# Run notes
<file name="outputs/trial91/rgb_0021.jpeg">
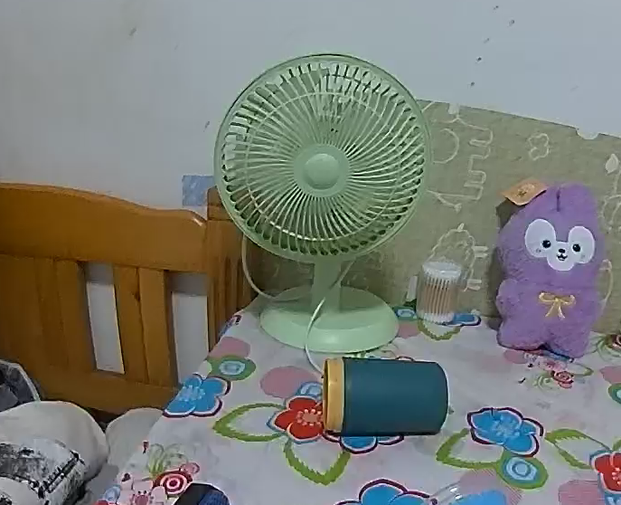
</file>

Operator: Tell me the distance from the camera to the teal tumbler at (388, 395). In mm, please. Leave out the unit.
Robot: 463
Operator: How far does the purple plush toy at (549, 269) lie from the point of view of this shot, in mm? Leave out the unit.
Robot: 628
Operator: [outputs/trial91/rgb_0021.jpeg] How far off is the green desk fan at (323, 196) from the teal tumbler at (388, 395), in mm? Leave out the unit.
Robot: 199
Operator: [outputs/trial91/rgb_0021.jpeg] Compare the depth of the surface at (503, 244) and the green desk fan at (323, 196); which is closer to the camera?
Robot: green desk fan at (323, 196)
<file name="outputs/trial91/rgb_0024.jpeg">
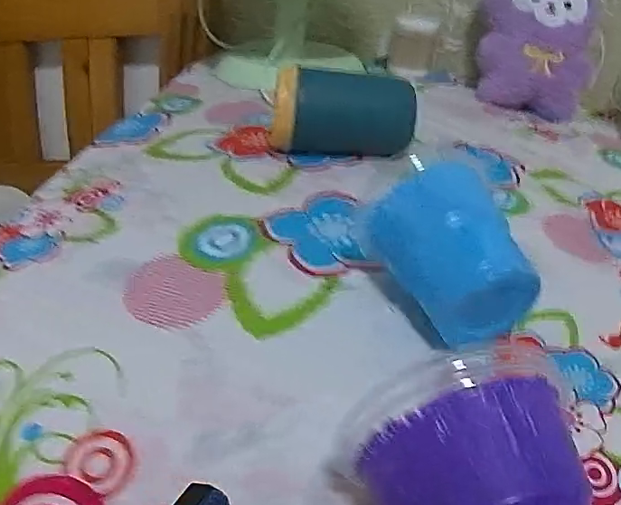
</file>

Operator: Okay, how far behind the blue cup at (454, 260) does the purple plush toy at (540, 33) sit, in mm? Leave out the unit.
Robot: 315
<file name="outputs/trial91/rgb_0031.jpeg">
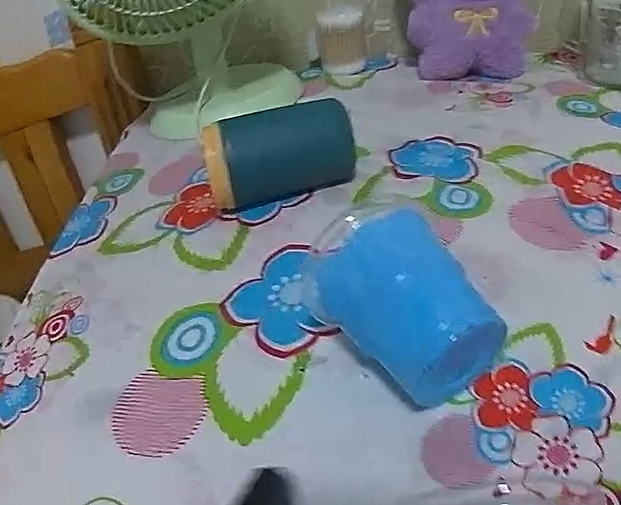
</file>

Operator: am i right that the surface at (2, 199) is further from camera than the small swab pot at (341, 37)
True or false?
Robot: true
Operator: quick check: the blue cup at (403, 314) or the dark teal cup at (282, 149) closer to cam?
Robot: blue cup
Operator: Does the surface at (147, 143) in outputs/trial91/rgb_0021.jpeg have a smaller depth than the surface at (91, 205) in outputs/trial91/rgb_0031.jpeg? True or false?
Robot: false
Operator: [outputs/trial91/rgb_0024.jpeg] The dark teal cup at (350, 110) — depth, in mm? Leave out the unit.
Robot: 408
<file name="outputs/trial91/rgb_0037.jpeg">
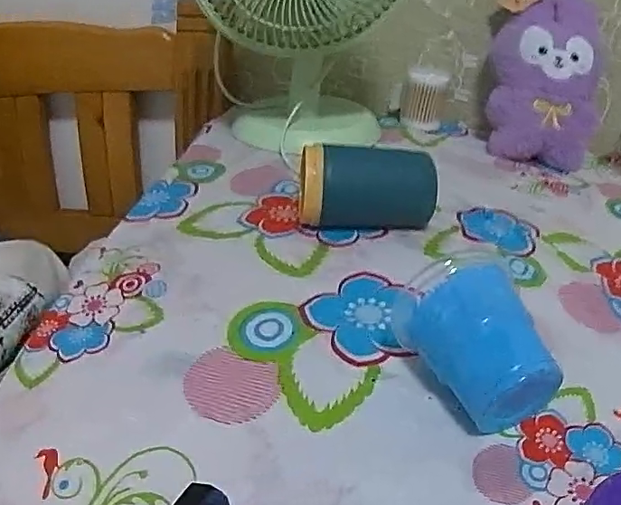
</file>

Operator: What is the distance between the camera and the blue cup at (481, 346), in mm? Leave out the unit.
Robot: 261
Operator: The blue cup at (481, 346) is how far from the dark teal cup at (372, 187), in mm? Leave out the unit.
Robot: 200
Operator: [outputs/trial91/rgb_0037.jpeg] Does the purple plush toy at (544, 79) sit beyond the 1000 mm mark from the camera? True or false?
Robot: false
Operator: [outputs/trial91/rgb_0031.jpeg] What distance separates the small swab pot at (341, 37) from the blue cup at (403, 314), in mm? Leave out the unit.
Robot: 473
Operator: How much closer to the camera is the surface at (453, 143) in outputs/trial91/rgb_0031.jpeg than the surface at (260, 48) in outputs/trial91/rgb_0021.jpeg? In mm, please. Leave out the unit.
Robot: 272
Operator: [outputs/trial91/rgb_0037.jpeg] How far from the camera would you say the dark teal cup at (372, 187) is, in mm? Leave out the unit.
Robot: 432
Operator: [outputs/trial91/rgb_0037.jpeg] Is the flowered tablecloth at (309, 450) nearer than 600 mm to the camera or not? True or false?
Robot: true
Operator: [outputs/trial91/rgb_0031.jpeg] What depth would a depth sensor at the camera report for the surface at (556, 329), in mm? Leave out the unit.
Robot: 267
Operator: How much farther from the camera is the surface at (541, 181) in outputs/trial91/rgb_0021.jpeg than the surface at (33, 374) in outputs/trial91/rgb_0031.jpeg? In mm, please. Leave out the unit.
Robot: 373
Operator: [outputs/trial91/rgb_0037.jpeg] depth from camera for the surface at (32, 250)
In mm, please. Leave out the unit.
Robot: 654
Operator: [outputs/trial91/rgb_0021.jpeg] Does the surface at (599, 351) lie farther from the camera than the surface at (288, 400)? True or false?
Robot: true
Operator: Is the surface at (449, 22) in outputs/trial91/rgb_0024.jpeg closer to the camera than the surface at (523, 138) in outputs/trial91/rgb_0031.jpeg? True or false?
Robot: false
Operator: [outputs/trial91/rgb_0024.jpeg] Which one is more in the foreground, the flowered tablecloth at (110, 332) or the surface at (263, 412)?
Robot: surface at (263, 412)
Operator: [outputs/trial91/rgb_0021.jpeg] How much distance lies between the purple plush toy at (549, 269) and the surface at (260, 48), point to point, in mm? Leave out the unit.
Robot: 478
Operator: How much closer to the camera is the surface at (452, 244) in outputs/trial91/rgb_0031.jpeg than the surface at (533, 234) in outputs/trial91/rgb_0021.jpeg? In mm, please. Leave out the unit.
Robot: 307
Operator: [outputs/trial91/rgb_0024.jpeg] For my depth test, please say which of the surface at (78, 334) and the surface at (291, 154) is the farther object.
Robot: surface at (291, 154)
